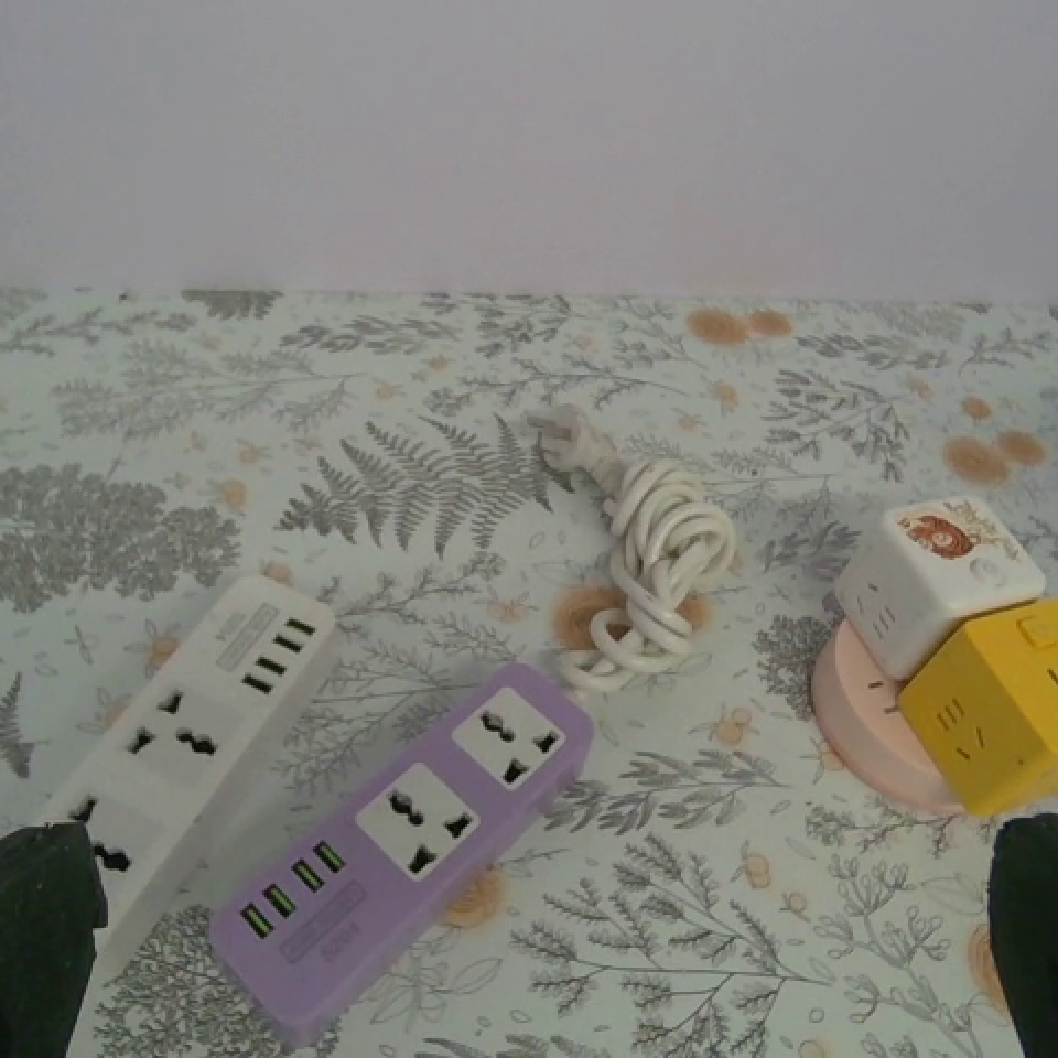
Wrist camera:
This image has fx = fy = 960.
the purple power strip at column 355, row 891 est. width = 5.2 cm
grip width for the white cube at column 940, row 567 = 7.5 cm
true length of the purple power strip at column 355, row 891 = 15.7 cm
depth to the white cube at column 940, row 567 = 38.8 cm
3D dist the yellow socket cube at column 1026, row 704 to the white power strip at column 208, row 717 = 30.6 cm
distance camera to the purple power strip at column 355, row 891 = 32.8 cm
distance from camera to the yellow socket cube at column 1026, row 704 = 35.0 cm
